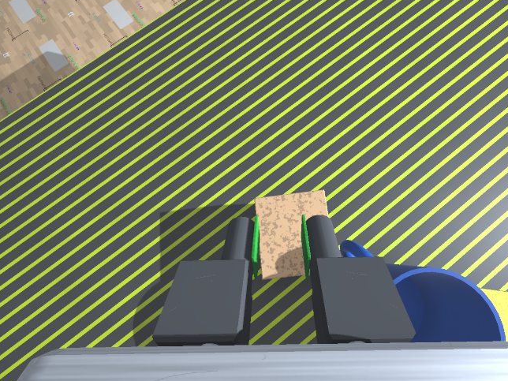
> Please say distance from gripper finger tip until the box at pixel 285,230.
Roughly 9.9 centimetres
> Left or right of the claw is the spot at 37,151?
Left
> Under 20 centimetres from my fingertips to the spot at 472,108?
No
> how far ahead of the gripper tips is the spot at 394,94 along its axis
Roughly 22.8 centimetres
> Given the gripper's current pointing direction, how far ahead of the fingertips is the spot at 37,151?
Roughly 19.3 centimetres
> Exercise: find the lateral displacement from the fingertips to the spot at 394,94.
14.5 centimetres to the right
